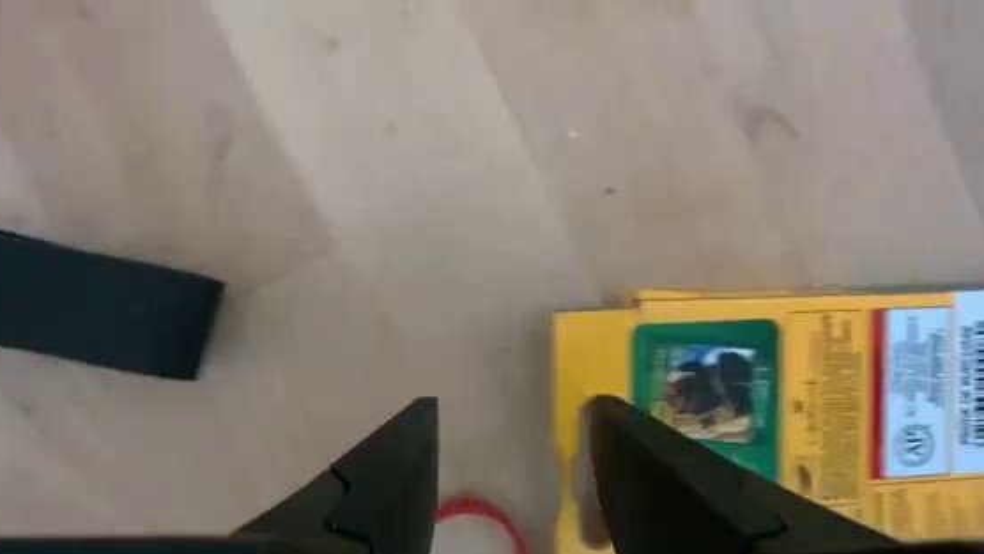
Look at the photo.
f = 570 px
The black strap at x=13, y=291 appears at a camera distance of 0.103 m.
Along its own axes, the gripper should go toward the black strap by 0.091 m to the left and 0.025 m up.
